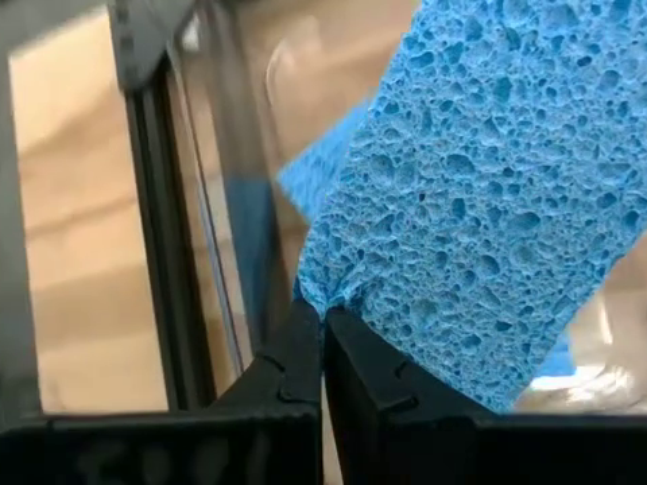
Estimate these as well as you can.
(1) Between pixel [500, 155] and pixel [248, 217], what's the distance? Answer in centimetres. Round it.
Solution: ~16 centimetres
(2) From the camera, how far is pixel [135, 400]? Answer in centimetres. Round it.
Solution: ~25 centimetres
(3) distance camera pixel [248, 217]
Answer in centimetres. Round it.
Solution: ~24 centimetres
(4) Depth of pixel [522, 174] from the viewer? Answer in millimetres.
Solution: ~107 millimetres
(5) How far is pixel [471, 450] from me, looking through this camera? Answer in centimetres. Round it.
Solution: ~4 centimetres
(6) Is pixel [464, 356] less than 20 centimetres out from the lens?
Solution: yes
